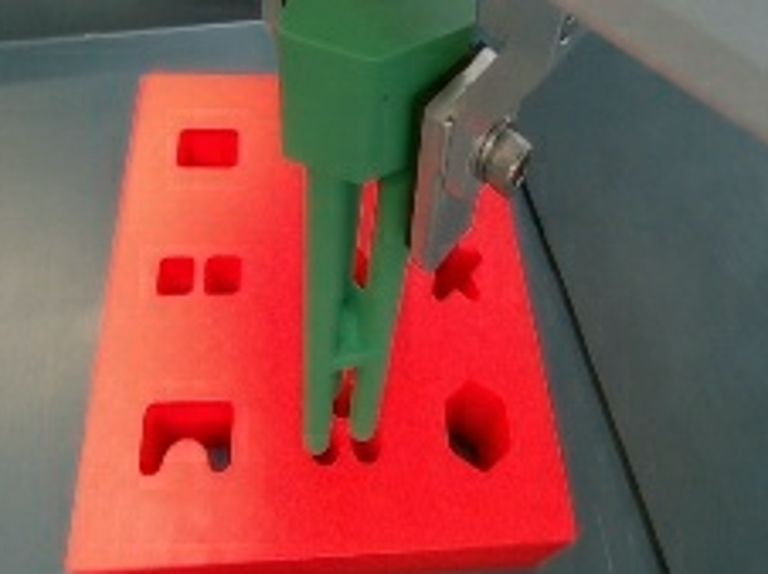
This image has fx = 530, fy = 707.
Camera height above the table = 11.7 inches
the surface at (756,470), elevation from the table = 2.0 inches
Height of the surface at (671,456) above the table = 0.9 inches
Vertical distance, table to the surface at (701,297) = 2.3 inches
